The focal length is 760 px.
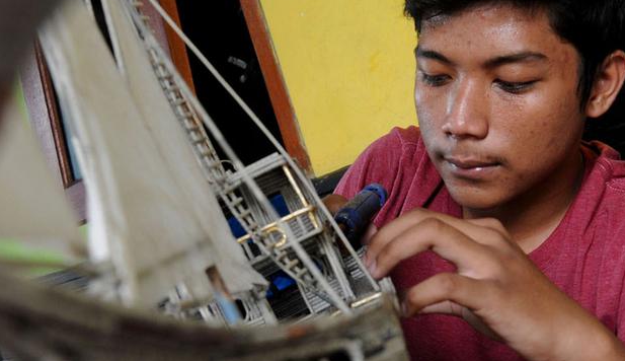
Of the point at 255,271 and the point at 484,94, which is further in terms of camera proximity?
the point at 484,94

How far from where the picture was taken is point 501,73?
727 mm

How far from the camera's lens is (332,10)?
4.62 ft

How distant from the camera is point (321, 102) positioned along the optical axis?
1427 millimetres

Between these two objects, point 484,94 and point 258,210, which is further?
point 484,94

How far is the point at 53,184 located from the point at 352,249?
29cm

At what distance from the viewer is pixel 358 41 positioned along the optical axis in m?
1.38

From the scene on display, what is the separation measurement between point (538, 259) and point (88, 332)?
0.70 m

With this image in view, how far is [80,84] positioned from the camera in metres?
0.33

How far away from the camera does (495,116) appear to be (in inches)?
28.7

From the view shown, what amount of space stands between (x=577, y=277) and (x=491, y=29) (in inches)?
11.2

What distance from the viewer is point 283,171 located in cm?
56

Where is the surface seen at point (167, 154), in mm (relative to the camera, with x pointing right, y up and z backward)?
(-78, 14, -410)

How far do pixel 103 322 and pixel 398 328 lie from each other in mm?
162

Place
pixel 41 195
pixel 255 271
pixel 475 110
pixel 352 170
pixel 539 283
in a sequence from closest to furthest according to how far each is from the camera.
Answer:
pixel 41 195
pixel 255 271
pixel 539 283
pixel 475 110
pixel 352 170

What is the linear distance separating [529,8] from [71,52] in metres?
0.52

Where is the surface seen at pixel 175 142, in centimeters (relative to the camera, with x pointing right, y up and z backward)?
(-8, 2, -45)

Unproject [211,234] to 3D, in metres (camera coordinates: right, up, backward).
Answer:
(-0.05, -0.03, -0.40)

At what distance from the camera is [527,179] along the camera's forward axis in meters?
0.76

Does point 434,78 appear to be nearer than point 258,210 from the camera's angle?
No

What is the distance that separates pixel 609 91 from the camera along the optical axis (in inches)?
33.4

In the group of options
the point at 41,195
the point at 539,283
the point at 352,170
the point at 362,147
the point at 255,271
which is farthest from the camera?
the point at 362,147

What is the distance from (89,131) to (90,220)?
0.14ft
